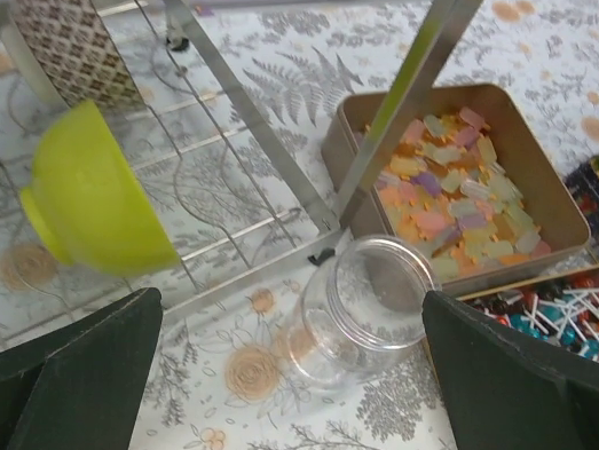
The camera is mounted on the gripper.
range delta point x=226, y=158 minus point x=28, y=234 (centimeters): 7.3
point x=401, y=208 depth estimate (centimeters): 40.5
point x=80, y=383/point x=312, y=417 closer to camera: point x=80, y=383
